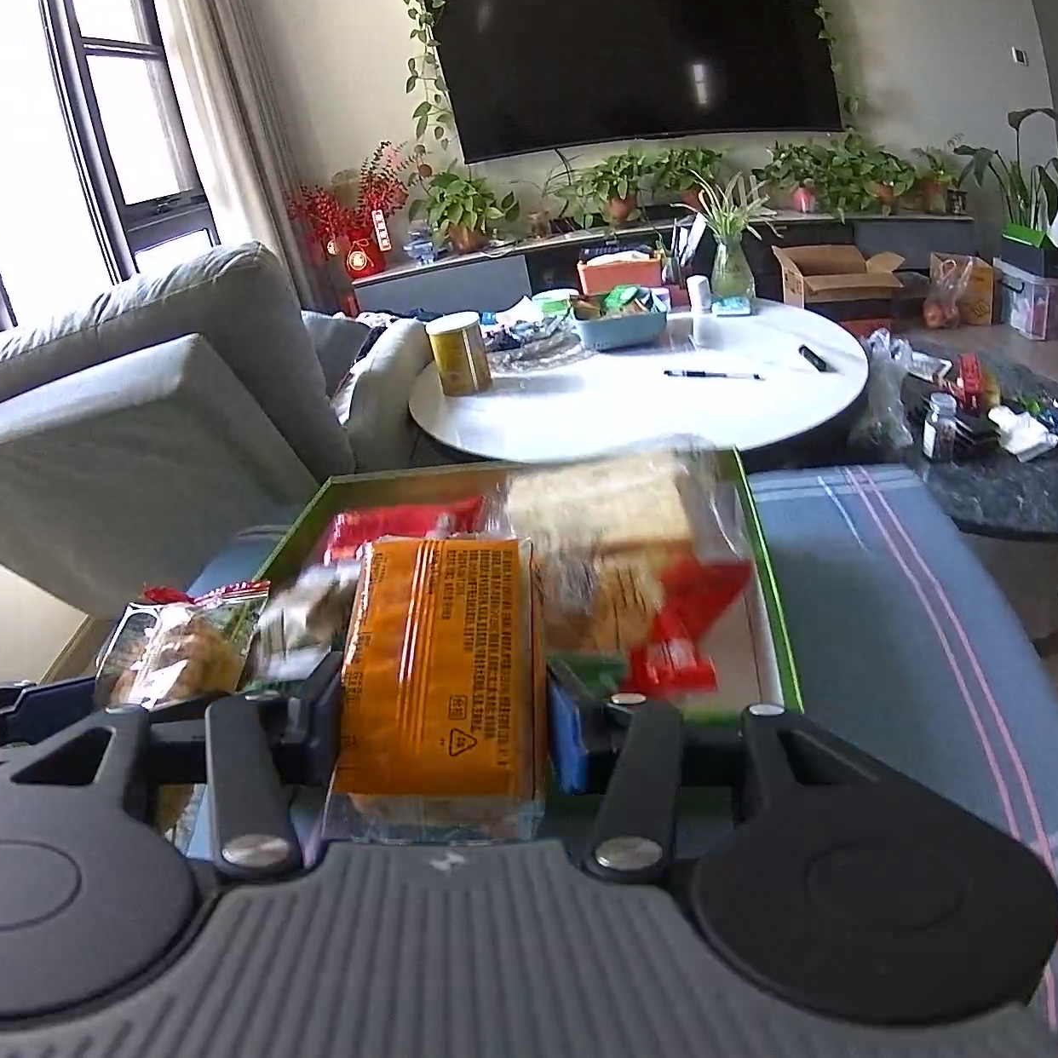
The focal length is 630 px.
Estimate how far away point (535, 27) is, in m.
1.765
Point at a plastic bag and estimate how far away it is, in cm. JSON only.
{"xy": [883, 425], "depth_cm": 67.1}
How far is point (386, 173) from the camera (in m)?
2.093
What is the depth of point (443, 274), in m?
2.180
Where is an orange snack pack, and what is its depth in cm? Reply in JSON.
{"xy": [438, 717], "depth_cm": 11.3}
